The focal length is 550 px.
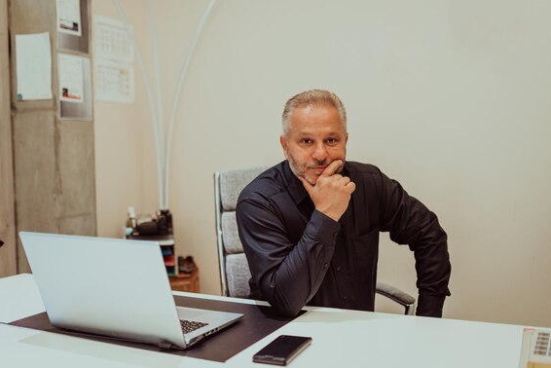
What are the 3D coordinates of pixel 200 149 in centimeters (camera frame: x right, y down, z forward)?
(-46, -21, 333)

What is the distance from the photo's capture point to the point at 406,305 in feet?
6.35

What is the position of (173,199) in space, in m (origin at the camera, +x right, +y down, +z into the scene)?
(-0.64, 0.09, 3.46)

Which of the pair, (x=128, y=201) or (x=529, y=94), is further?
(x=128, y=201)

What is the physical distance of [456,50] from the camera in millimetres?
2621

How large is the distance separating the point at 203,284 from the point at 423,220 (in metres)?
1.87

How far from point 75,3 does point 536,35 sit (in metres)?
2.30

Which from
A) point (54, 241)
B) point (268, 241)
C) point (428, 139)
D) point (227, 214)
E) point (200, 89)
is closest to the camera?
point (54, 241)

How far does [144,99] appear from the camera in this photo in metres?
3.47

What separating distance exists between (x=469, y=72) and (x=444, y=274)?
117cm

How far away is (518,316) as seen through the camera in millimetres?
2612

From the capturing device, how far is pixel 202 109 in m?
3.30

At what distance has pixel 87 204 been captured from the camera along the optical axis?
3067 millimetres

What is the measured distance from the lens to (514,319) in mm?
2622

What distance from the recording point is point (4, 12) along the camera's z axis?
2.81m

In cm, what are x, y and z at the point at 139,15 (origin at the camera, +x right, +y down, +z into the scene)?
(-85, -105, 342)

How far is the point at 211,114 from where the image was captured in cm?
328

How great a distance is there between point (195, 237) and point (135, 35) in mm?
1300

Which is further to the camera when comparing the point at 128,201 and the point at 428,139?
the point at 128,201

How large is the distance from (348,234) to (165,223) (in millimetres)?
1593

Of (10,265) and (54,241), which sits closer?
(54,241)

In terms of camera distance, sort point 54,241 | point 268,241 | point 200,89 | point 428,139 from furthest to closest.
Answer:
point 200,89 → point 428,139 → point 268,241 → point 54,241

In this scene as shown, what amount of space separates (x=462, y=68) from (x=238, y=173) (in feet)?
4.06
